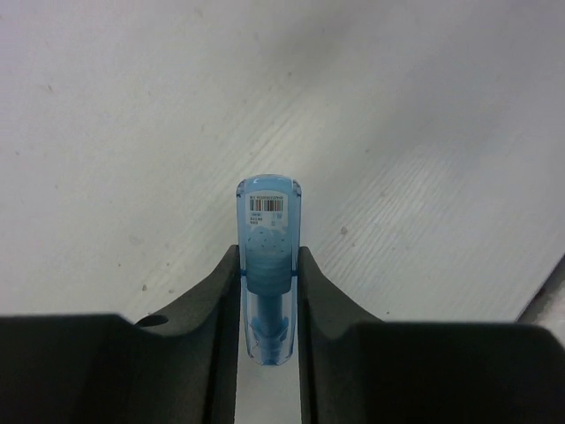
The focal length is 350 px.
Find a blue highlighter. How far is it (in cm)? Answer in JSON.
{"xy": [268, 221], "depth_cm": 13.6}
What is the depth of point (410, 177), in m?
0.220
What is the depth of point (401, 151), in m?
0.222
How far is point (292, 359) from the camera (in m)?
0.208
